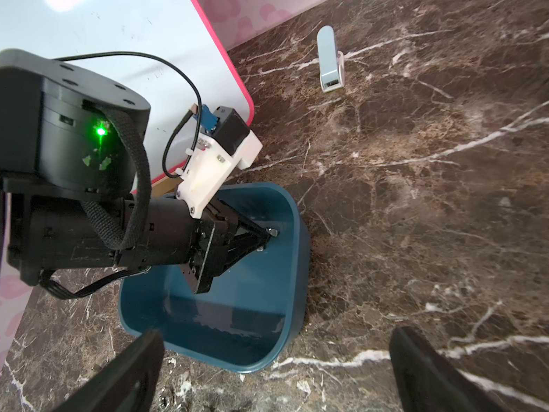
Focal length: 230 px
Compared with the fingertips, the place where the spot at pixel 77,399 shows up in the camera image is lower.
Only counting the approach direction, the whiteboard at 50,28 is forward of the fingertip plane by 246 mm.
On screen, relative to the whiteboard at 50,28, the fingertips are lower.
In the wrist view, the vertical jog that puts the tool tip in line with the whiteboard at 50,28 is 140 mm up.
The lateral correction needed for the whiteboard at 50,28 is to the left.
